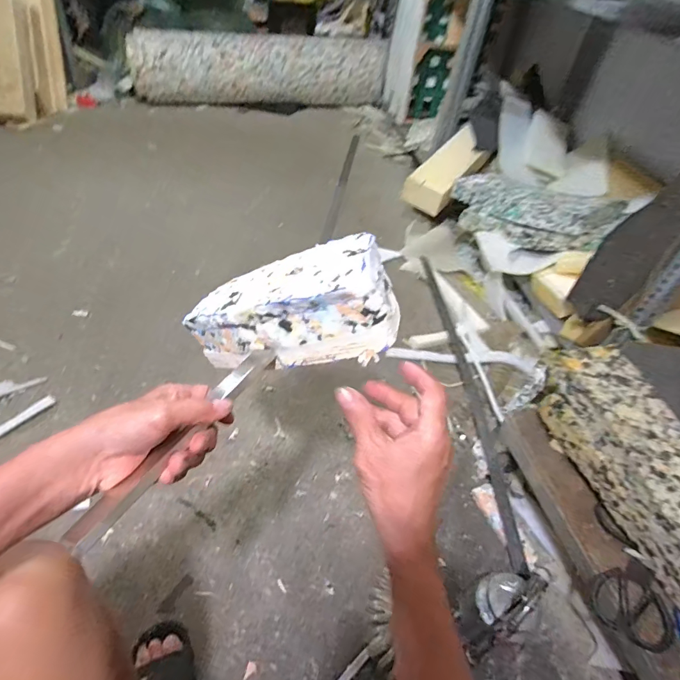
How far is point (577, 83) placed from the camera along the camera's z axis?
1.87 metres

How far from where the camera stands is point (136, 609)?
0.70 metres

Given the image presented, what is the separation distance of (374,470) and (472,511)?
0.69 metres

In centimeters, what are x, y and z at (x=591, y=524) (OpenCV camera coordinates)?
(42.4, 31.5, 74.9)

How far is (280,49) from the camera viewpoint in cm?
243.7

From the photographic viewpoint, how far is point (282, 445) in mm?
969

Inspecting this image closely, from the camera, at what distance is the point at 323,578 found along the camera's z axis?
2.578 feet

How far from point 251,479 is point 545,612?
613mm

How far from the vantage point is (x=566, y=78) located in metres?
1.85

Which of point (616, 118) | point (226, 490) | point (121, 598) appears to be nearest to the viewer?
point (121, 598)

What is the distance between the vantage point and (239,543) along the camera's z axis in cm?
81.2

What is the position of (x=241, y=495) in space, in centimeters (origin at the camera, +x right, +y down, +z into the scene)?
(-21.2, 33.2, 88.1)

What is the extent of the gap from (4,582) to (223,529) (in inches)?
21.64

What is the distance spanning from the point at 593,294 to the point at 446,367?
0.38m

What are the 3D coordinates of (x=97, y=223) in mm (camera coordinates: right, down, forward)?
(-864, -409, 1446)

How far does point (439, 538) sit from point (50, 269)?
141.7cm

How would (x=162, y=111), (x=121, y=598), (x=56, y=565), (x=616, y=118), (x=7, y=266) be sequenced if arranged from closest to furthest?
1. (x=56, y=565)
2. (x=121, y=598)
3. (x=7, y=266)
4. (x=616, y=118)
5. (x=162, y=111)

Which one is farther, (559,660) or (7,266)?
(7,266)

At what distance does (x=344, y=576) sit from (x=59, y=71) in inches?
104.93

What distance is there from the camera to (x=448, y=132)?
1924 mm

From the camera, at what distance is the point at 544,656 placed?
30.02 inches

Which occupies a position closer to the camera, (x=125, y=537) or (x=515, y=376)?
(x=125, y=537)

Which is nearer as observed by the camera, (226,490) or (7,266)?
(226,490)
